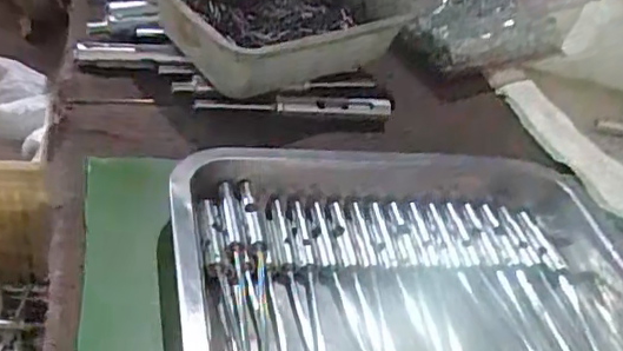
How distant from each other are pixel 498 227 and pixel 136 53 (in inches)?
11.11

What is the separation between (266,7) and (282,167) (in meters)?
0.202

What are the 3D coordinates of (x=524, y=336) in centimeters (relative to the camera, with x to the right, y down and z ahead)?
(11.9, 9.3, 40.4)

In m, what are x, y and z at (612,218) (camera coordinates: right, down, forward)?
(0.194, 0.030, 0.483)

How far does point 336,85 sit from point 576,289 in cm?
22.0

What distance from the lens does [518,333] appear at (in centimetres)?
40.5

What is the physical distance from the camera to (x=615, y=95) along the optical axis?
0.612 metres

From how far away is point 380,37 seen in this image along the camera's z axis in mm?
526

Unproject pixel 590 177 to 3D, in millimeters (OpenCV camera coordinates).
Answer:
(191, 3, 515)

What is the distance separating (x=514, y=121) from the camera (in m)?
0.571

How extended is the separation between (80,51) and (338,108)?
196mm

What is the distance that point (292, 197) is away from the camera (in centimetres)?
42.6

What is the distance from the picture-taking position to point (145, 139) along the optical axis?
1.485 feet

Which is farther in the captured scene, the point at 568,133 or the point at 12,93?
the point at 12,93

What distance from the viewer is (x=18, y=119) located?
99.8cm

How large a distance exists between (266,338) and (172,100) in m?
0.212

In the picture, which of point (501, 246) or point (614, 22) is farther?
point (614, 22)

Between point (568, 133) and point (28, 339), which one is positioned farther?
point (28, 339)

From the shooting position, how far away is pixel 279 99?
49.5 centimetres

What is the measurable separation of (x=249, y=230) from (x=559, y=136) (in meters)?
0.299

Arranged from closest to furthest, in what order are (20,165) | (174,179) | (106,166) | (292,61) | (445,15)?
(174,179) < (106,166) < (292,61) < (445,15) < (20,165)

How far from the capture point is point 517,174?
455 mm

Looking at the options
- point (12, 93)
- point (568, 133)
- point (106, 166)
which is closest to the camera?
point (106, 166)
